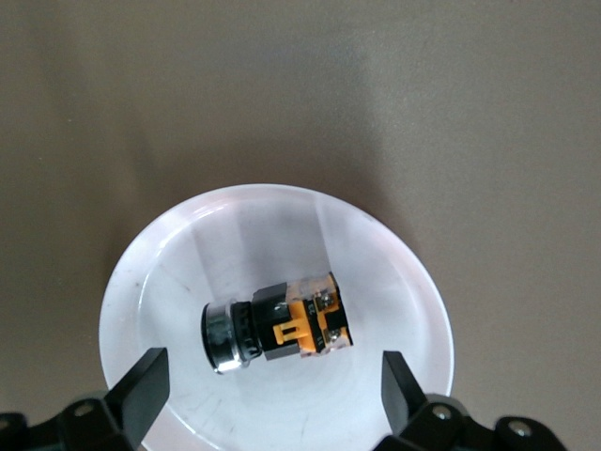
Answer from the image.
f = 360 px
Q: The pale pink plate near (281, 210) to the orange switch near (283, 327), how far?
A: roughly 0.058 metres
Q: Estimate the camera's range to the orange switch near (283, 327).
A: roughly 0.161 metres
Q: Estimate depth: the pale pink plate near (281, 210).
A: roughly 0.184 metres
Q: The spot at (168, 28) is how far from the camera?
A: roughly 0.178 metres
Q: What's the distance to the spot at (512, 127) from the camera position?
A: roughly 0.172 metres
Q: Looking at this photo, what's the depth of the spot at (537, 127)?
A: roughly 0.172 metres
